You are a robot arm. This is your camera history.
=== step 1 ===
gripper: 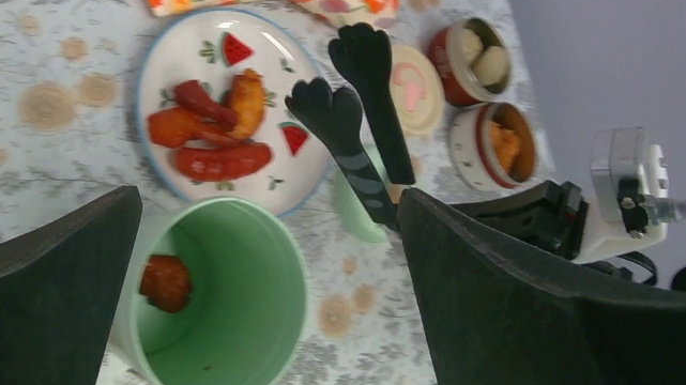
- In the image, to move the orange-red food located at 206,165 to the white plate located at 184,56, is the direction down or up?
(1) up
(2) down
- 1
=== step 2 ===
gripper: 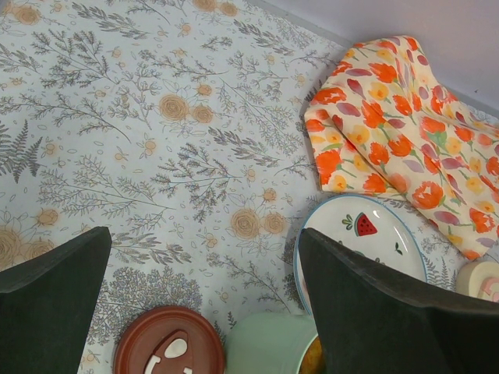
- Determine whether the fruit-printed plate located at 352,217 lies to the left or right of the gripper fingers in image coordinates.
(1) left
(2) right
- 2
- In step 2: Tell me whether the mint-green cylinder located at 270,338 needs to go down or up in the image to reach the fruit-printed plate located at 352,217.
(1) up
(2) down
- 1
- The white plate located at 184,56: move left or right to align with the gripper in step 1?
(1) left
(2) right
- 2
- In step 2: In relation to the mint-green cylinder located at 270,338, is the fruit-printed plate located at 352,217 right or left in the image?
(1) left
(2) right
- 2
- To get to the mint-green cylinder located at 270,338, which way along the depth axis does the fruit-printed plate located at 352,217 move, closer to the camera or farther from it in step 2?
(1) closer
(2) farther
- 1
